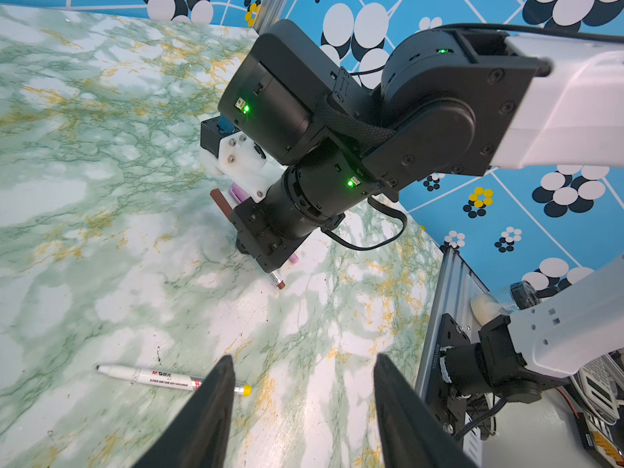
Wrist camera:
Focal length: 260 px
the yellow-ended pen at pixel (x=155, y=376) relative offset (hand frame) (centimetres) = left by 12 / down by 12 / forward by 8
